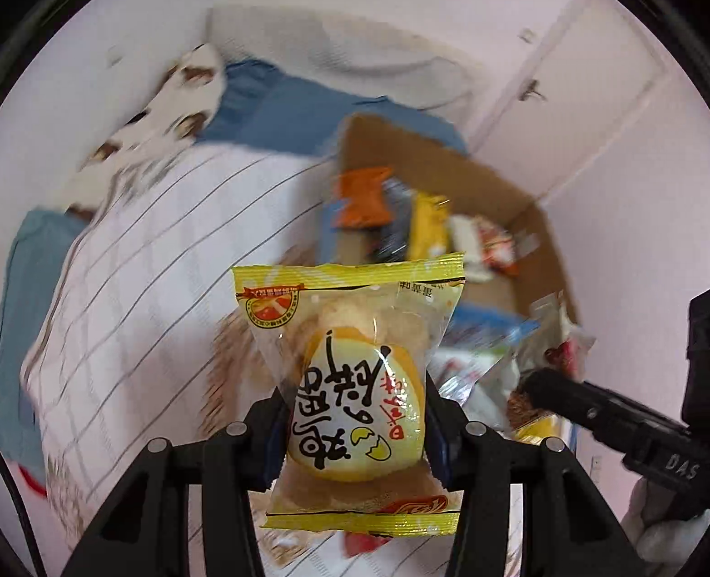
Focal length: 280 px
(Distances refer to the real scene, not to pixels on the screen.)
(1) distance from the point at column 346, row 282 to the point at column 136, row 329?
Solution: approx. 25.6 cm
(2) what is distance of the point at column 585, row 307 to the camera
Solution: approx. 135.6 cm
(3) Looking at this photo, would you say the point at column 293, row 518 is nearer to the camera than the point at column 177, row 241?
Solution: yes
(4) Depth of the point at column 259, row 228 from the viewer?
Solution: approx. 30.4 cm
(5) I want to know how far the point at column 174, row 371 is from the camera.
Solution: approx. 22.2 cm
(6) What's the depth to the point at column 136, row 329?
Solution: approx. 22.3 cm
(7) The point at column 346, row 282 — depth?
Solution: approx. 10.7 cm
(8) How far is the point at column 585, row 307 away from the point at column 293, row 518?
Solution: approx. 199.1 cm
